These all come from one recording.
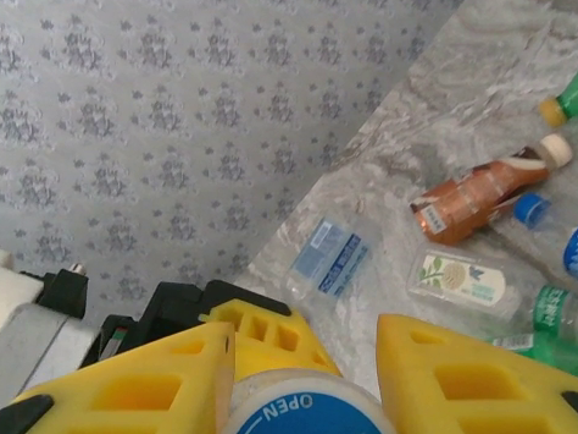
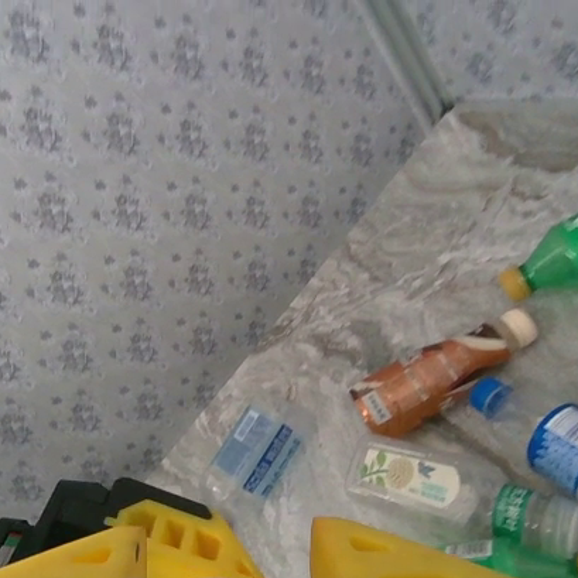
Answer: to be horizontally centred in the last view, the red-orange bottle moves left.
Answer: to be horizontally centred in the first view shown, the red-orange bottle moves left.
